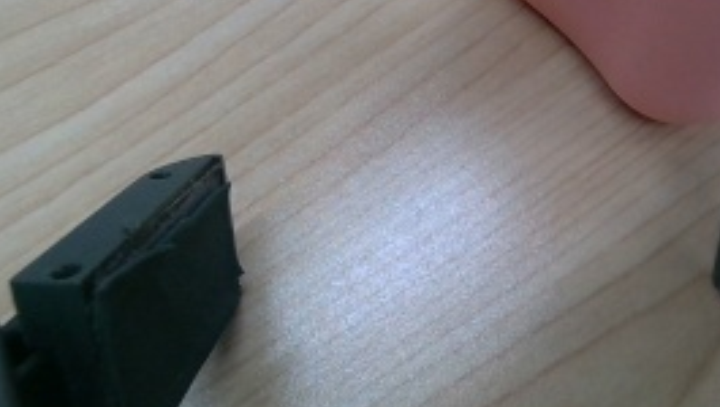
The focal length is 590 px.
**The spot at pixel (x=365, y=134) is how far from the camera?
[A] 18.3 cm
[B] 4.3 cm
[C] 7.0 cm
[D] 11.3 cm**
D

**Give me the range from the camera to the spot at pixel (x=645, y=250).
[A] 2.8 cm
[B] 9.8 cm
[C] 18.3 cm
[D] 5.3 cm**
B

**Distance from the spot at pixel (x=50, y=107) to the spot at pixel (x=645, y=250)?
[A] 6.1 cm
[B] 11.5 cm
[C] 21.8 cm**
B

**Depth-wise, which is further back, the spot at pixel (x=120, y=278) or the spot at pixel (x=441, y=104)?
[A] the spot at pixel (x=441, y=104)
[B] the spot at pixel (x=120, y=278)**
A

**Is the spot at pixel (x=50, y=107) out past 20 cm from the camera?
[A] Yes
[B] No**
B

